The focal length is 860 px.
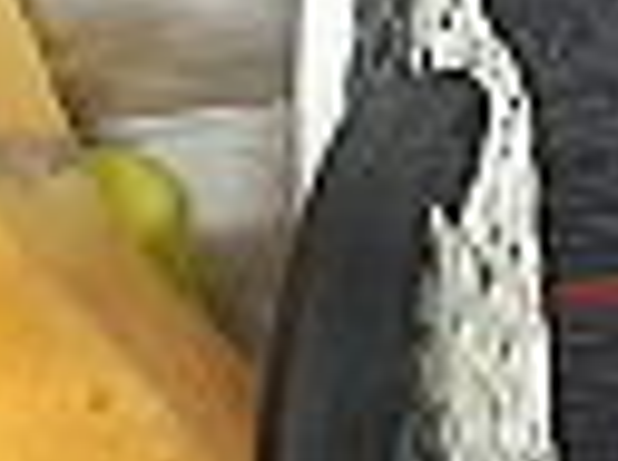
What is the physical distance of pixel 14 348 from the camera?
0.463ft

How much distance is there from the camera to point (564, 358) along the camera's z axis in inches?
11.69

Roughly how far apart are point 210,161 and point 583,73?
0.423 ft

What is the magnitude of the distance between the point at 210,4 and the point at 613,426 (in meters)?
0.174

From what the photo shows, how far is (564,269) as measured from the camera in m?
0.302

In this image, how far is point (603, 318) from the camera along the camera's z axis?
0.295 metres

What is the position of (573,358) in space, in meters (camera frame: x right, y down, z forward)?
(0.080, 0.039, 0.296)

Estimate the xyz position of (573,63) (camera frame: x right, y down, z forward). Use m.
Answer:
(0.087, -0.057, 0.313)

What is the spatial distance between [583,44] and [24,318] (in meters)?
0.234

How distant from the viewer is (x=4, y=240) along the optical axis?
0.464ft

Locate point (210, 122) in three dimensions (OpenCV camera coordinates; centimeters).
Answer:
(-3.7, -4.0, 31.9)

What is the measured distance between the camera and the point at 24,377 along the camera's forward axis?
0.463ft

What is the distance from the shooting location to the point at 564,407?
29.5 cm

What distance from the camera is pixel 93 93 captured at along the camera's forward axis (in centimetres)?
29.6

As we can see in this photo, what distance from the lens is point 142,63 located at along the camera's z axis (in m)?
0.279
